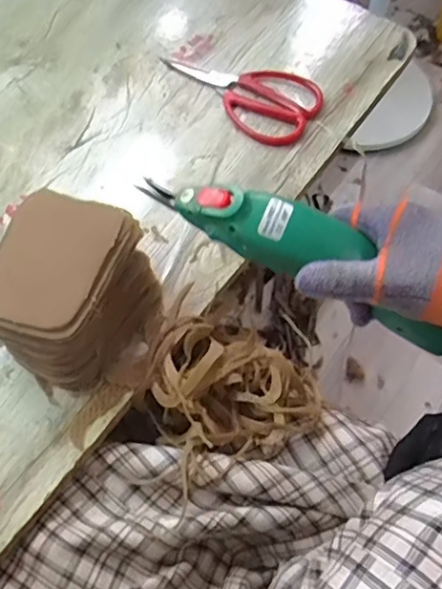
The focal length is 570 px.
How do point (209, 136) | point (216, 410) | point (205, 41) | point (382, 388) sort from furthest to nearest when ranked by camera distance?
point (382, 388) > point (205, 41) > point (209, 136) > point (216, 410)

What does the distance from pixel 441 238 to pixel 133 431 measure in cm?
33.9

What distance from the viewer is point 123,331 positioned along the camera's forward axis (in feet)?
1.603

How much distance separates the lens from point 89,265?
0.439m

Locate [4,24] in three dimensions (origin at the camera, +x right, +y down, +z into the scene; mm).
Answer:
(-270, -337, 710)

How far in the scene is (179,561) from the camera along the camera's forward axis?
451 millimetres

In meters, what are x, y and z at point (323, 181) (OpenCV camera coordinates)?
(0.229, -0.253, 1.280)

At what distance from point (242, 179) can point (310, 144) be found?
0.282 ft

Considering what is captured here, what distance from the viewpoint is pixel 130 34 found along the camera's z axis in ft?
2.276

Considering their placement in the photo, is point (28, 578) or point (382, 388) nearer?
point (28, 578)

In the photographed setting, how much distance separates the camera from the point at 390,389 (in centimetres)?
103.2

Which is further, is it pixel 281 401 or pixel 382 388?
pixel 382 388

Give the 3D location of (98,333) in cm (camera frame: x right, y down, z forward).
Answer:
(-9.8, 3.1, 46.1)

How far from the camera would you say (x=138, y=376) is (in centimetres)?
47.9

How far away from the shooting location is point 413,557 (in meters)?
0.257

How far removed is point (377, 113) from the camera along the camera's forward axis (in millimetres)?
1343

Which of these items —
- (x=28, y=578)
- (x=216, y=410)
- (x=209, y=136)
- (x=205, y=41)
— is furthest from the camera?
(x=205, y=41)

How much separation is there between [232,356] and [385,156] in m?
0.999

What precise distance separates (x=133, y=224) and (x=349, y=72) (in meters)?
0.356

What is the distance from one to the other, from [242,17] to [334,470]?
552mm

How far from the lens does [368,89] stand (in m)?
0.650

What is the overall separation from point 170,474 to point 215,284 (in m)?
0.170

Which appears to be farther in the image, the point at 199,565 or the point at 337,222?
the point at 199,565
